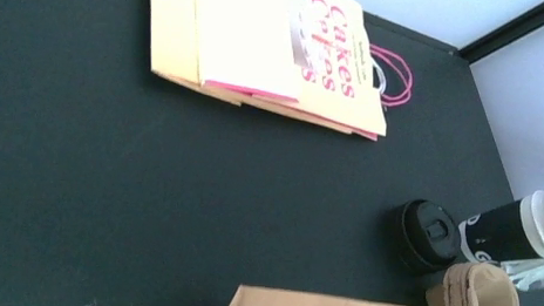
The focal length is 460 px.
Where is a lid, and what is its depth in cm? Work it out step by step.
Position in the image: (432, 231)
Edges: (407, 207), (455, 255)
Span in pixels = √((455 − 407)² + (255 − 207)²) = 68 px
Physical span ≈ 7.7 cm
Depth = focal length × physical span ÷ span in pixels = 460 × 7.7 ÷ 68 = 52.1 cm
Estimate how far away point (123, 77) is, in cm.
40.3
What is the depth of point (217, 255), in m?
0.401
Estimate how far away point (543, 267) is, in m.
0.643
